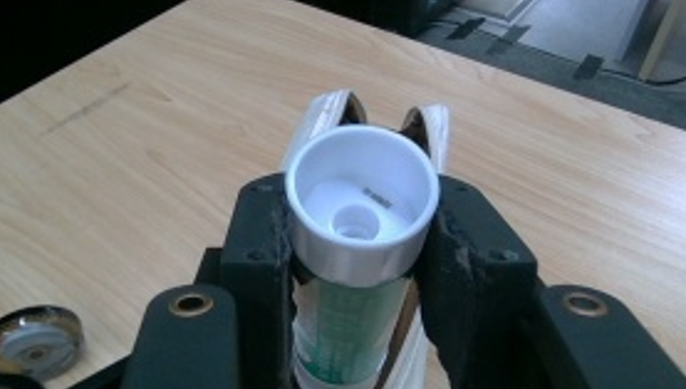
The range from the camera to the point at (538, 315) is 7.3cm.
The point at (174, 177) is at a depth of 38.7cm.
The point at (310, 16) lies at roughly 54.3cm from the camera.
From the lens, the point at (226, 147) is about 40.9cm away.
